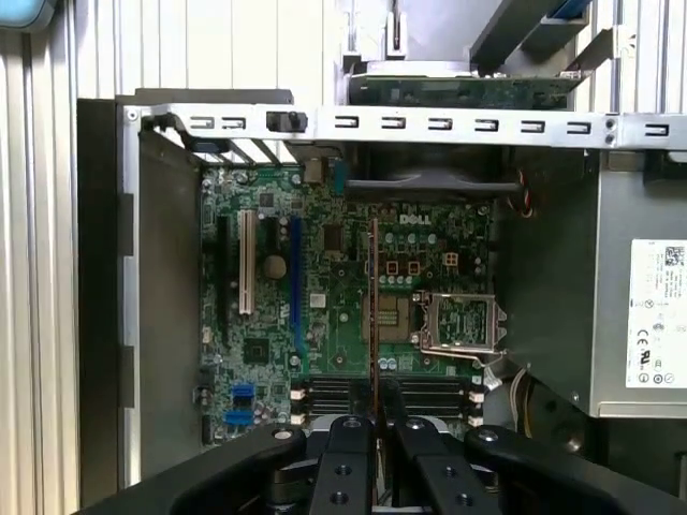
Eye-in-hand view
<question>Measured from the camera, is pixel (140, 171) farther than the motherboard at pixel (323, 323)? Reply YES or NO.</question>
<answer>NO.</answer>
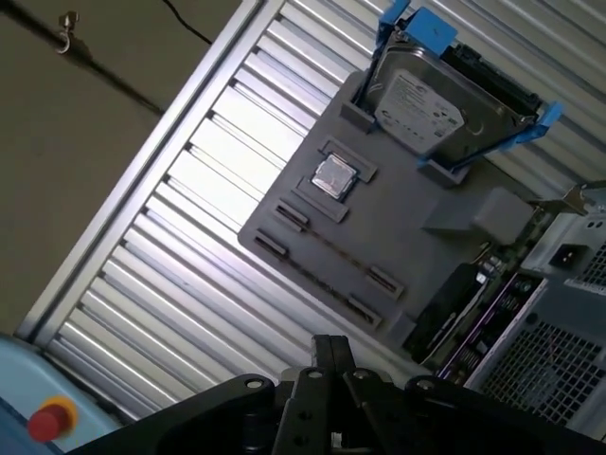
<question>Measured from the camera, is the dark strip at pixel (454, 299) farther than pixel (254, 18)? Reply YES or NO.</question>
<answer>NO.</answer>
